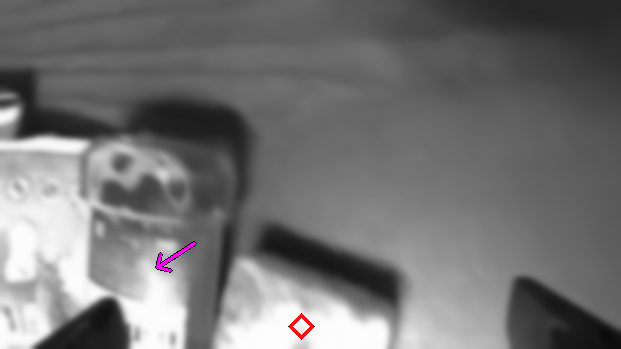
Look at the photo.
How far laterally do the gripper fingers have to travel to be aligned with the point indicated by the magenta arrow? Should be 2.5 inches to the left.
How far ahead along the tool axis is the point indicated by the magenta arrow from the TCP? It's 3.5 inches.
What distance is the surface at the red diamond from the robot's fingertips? Something like 3.9 inches.
